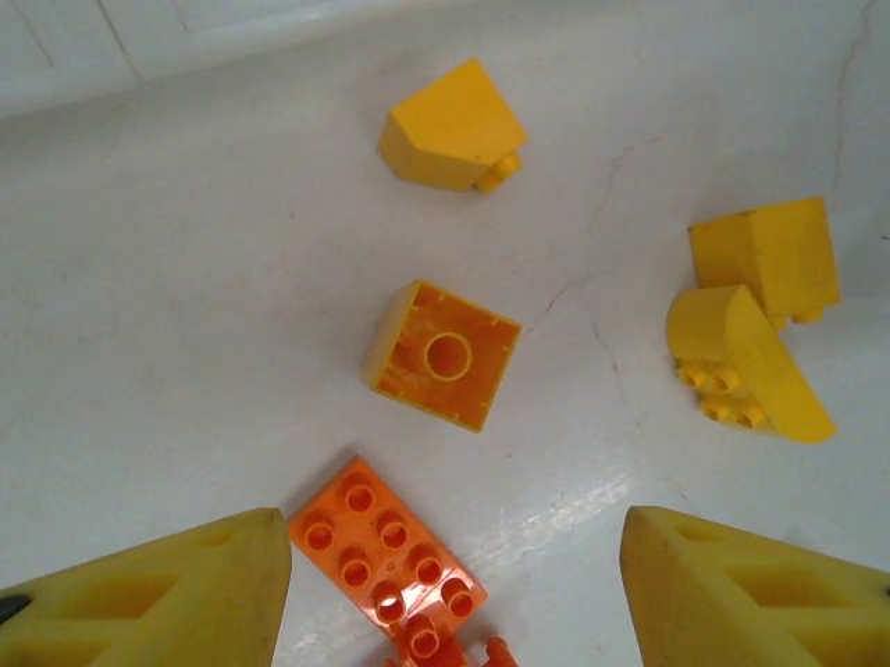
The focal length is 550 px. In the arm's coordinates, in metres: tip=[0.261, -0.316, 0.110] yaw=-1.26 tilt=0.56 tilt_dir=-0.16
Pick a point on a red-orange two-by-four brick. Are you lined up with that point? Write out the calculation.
Red-orange two-by-four brick: at (390, 549)
Going straight down, the gripper lands at: (379, 451)
Error right in the image: about 0.001 m
Error up in the image: about -0.028 m
Image right, in the arm's axes = (cos(yaw), sin(yaw)) = (cos(-1.26), sin(-1.26)) = (0.306, -0.952)
Image up, in the arm's axes = (-sin(yaw), cos(yaw)) = (0.952, 0.306)
Move = error right * image right + error up * image up = 0.001 * (0.306, -0.952) + (-0.028) * (0.952, 0.306) = (-0.026, -0.010) m
New position = tip + move = (0.261, -0.316) + (-0.026, -0.010) = (0.235, -0.326) m
Length of the move = sqrt((-0.026)^2 + (-0.010)^2) = 0.028 m
Lined up (within 0.02 m)? 0.028 >= 0.02, so no
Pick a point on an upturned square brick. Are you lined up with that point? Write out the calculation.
Upturned square brick: at (445, 355)
Going straight down, the gripper lands at: (379, 451)
Error right in the image: about 0.012 m
Error up in the image: about 0.032 m
Image right, in the arm's axes = (cos(yaw), sin(yaw)) = (cos(-1.26), sin(-1.26)) = (0.306, -0.952)
Image up, in the arm's axes = (-sin(yaw), cos(yaw)) = (0.952, 0.306)
Move = error right * image right + error up * image up = 0.012 * (0.306, -0.952) + 0.032 * (0.952, 0.306) = (0.034, -0.002) m
New position = tip + move = (0.261, -0.316) + (0.034, -0.002) = (0.295, -0.318) m
Length of the move = sqrt(0.034^2 + (-0.002)^2) = 0.034 m
Lined up (within 0.02 m)? 0.034 >= 0.02, so no
